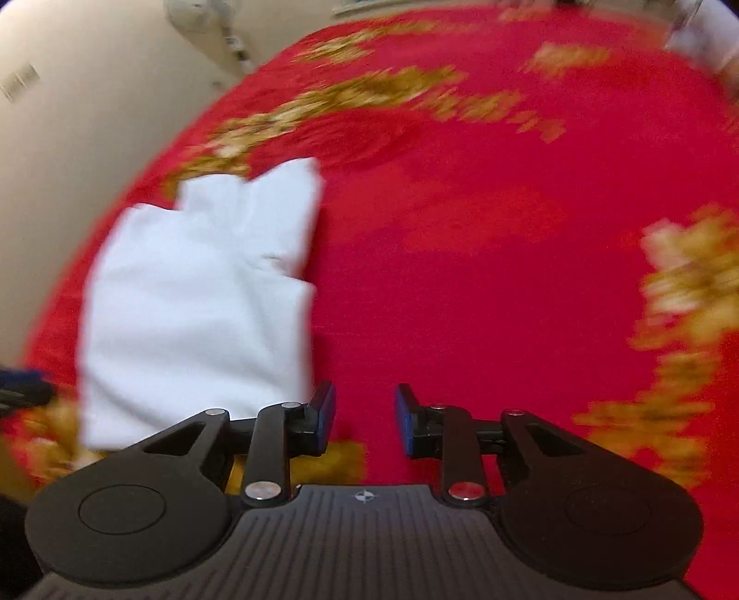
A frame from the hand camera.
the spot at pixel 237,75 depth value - 172.4 centimetres
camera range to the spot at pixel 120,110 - 112.4 centimetres
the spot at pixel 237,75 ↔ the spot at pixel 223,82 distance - 11.0 centimetres
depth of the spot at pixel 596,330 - 18.4 centimetres
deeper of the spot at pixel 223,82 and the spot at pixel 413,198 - the spot at pixel 223,82
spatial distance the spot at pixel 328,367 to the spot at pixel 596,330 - 17.6 centimetres
